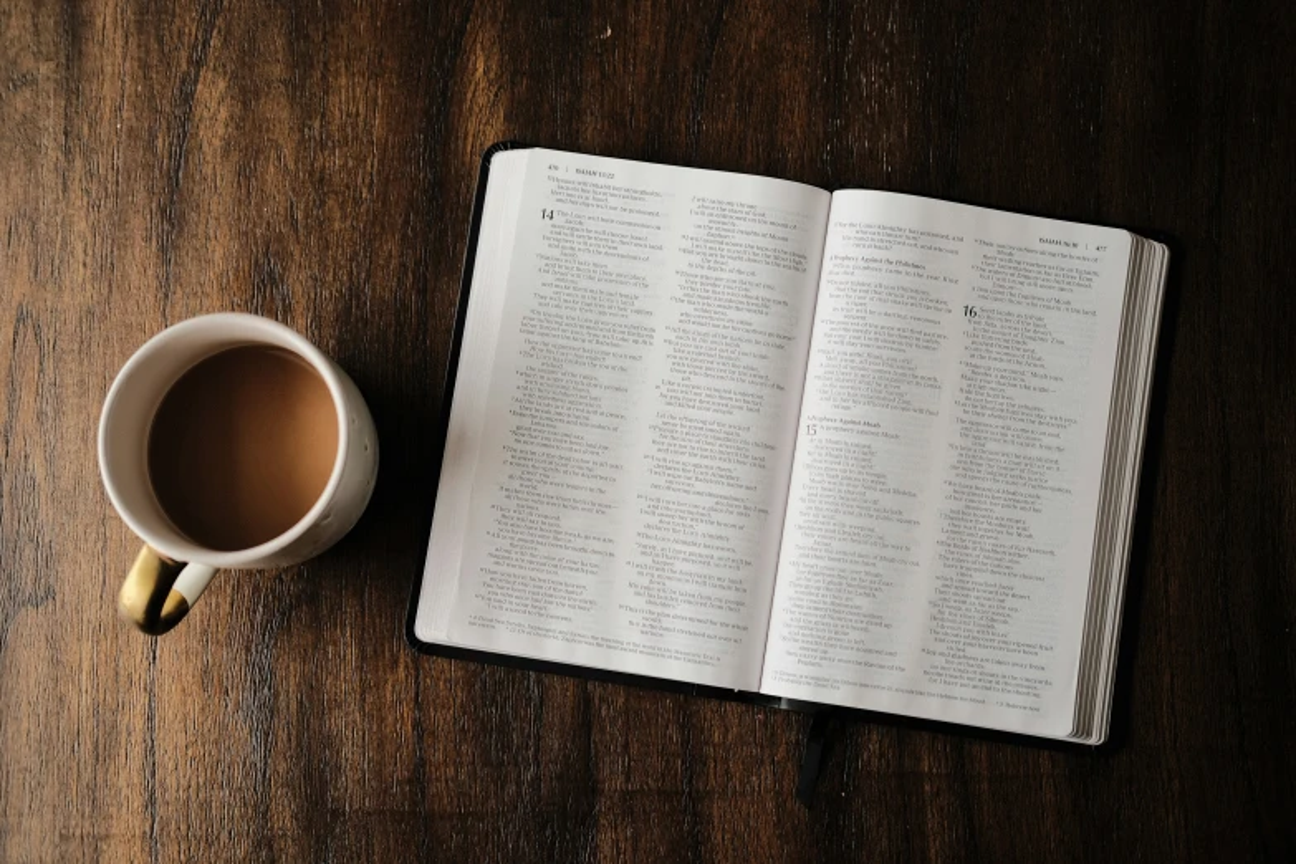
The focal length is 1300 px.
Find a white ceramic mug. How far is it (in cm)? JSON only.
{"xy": [139, 505], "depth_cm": 46.0}
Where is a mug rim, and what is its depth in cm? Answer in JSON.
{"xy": [184, 542], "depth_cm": 45.8}
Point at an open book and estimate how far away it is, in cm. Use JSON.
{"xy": [795, 441], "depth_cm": 51.9}
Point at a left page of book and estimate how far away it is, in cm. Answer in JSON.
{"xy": [623, 417], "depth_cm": 51.9}
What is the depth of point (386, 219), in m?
0.532
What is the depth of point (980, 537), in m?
0.516
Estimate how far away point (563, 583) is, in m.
0.517
